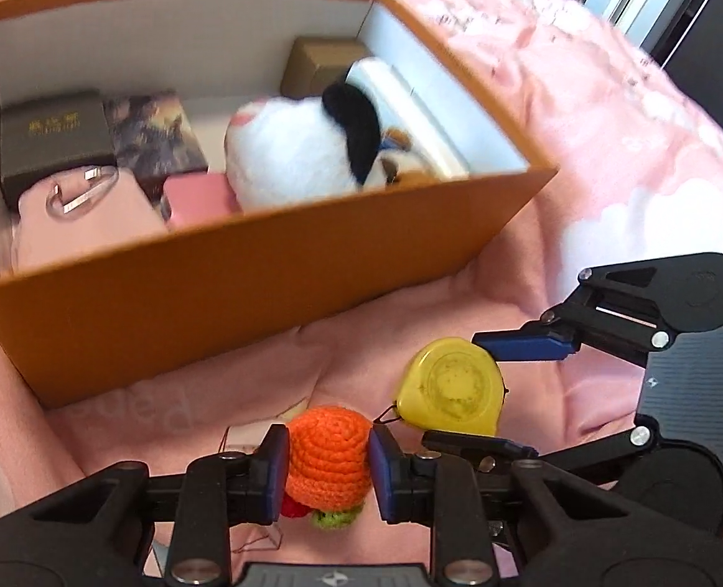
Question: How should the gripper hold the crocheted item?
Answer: Squeeze it gently, since it is soft and the yarn could be crushed or snagged.

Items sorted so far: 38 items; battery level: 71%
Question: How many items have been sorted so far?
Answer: So far, 38 items have been sorted.

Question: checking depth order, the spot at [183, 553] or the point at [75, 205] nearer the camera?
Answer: The spot at [183, 553]

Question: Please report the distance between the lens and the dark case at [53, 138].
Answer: About 0.222m

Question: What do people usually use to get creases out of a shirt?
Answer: A clothes iron

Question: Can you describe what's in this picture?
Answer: Two black gripper jaws hold an orange crocheted item and a yellow round object over pink bedding, beside an open box of small items and a white plush toy.

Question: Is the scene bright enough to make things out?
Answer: Yes, the light is good enough to see the main objects clearly, though some details look a little soft.

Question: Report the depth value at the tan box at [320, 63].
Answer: About 0.315m

